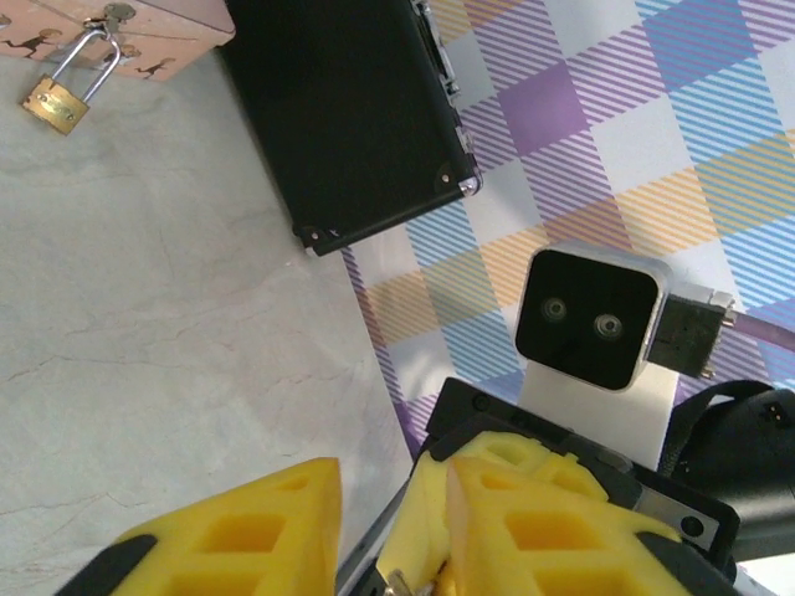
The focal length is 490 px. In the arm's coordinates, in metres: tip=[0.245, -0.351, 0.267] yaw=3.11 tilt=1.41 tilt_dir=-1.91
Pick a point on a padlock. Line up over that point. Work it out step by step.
Padlock: pixel (56, 106)
Spot straight below the gripper: left of the picture
Gap right in the picture ≈ -0.067 m, after correcting for the viewing angle (in raw pixels, the point is right of the landing spot)
Gap up in the picture ≈ 0.275 m
Picture right, in the arm's axes = (cos(yaw), sin(yaw)) = (cos(3.11), sin(3.11)) = (-1.000, 0.032)
Picture up, in the arm's axes = (-sin(yaw), cos(yaw)) = (-0.032, -1.000)
Move = gap right · picture right + gap up · picture up = -0.067 · (-1.000, 0.032) + 0.275 · (-0.032, -1.000) = (0.058, -0.277) m
New position = tip + move = (0.245, -0.351) + (0.058, -0.277) = (0.303, -0.628) m
Length of the move = √(0.058² + (-0.277)²) = 0.283 m
Lined up before the move (within 0.02 m)? 0.283 ≥ 0.02, so no
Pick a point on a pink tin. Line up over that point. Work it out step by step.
Pink tin: pixel (155, 25)
Spot straight below the gripper: left of the picture
Gap right in the picture ≈ -0.066 m, after correcting for the viewing angle (in raw pixels, the point is right of the landing spot)
Gap up in the picture ≈ 0.344 m
Picture right, in the arm's axes = (cos(yaw), sin(yaw)) = (cos(3.11), sin(3.11)) = (-1.000, 0.032)
Picture up, in the arm's axes = (-sin(yaw), cos(yaw)) = (-0.032, -1.000)
Move = gap right · picture right + gap up · picture up = -0.066 · (-1.000, 0.032) + 0.344 · (-0.032, -1.000) = (0.055, -0.346) m
New position = tip + move = (0.245, -0.351) + (0.055, -0.346) = (0.300, -0.697) m
Length of the move = √(0.055² + (-0.346)²) = 0.350 m
Lined up before the move (within 0.02 m)? 0.350 ≥ 0.02, so no
